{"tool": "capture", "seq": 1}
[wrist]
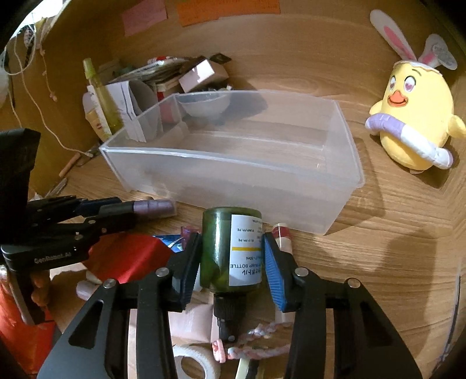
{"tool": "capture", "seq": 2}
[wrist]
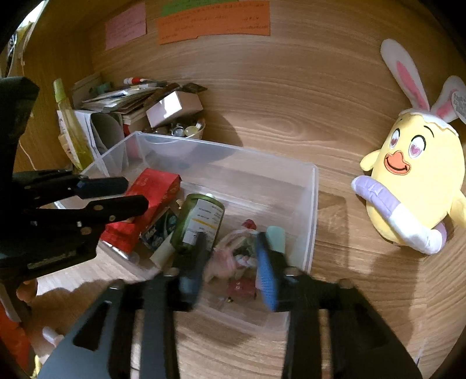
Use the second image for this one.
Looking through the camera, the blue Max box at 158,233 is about 17.9 centimeters away.
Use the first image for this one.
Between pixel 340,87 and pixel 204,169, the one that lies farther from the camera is pixel 340,87.
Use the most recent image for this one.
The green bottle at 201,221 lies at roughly 15.3 centimeters from the camera.
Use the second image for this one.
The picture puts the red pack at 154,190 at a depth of 21.2 centimeters.
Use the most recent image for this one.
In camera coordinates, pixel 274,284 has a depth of 6.9 centimeters.
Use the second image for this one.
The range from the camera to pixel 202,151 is 21.2 centimeters.
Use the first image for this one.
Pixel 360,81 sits 21.7 centimeters from the camera.
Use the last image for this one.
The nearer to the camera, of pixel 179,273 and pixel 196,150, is pixel 179,273.
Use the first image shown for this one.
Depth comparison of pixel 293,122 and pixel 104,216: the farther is pixel 293,122.
